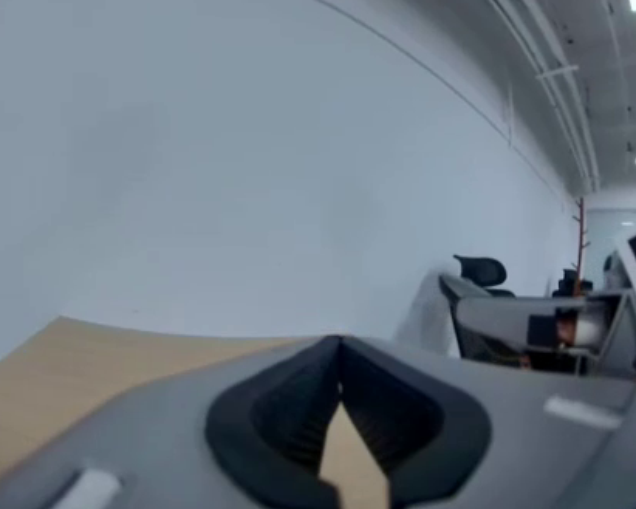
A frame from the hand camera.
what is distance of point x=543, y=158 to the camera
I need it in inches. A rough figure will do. 82 inches
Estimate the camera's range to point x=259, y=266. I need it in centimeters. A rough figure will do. 77 centimeters
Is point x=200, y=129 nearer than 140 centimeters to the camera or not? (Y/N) Y
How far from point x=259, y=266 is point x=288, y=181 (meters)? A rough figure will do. 0.31 meters
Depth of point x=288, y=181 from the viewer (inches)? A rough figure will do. 30 inches
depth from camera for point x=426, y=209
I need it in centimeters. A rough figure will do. 110 centimeters
